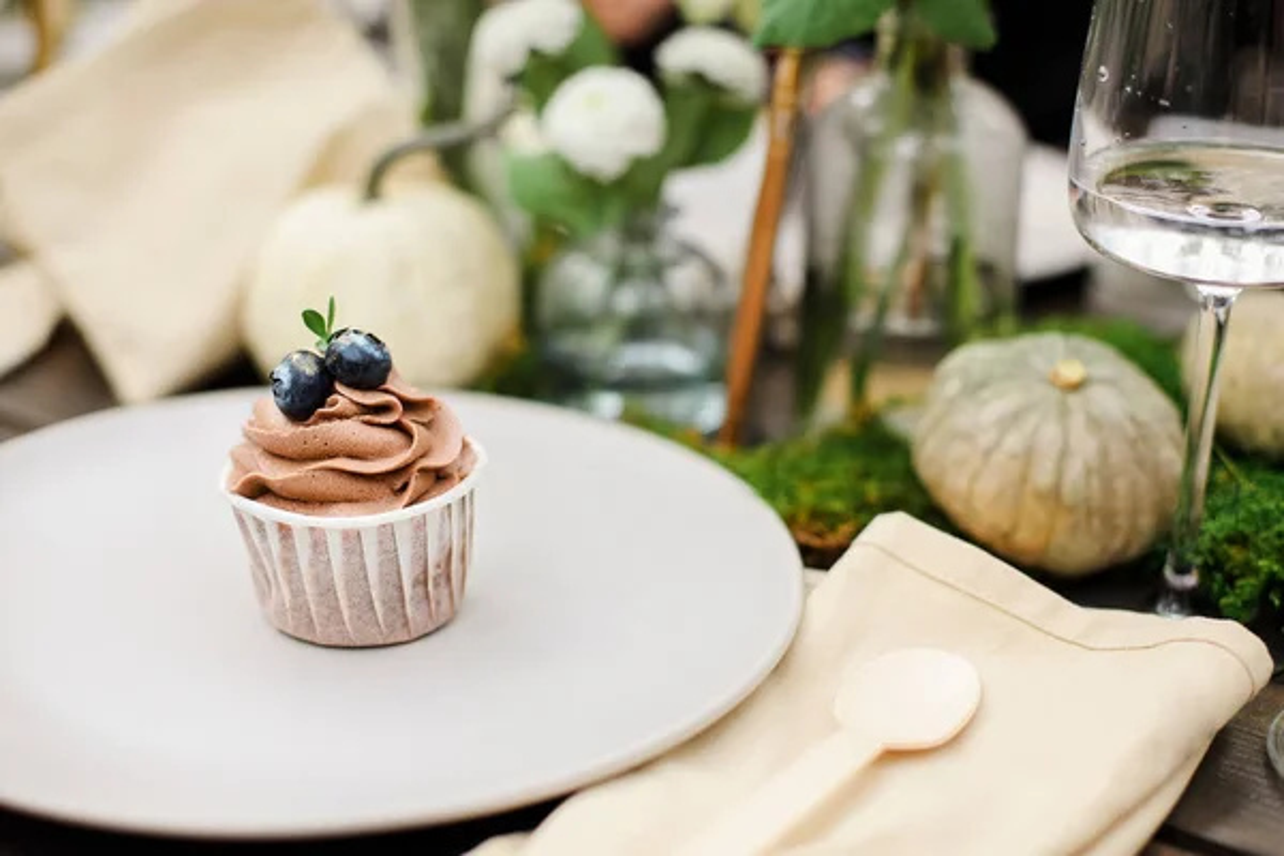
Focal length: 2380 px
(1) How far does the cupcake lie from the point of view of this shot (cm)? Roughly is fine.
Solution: 65
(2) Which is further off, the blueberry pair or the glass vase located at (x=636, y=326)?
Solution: glass vase
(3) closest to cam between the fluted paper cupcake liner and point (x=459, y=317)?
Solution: fluted paper cupcake liner
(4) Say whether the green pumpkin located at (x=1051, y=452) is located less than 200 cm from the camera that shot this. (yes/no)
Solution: Yes
